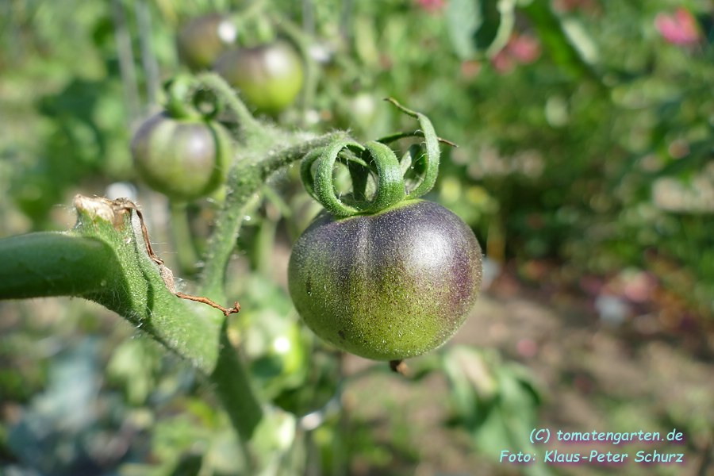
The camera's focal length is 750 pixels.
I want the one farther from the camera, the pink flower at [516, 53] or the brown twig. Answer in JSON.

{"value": "pink flower"}

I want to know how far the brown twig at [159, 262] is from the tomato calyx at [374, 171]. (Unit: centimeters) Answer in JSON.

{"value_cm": 4.9}

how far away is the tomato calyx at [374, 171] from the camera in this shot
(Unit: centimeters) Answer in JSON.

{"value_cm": 16.1}

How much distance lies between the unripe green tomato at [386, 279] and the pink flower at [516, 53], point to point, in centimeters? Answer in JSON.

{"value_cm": 61.6}

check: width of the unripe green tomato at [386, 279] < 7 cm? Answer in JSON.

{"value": true}

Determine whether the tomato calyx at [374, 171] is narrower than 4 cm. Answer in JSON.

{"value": true}

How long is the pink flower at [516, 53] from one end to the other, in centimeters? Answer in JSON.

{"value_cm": 5.0}

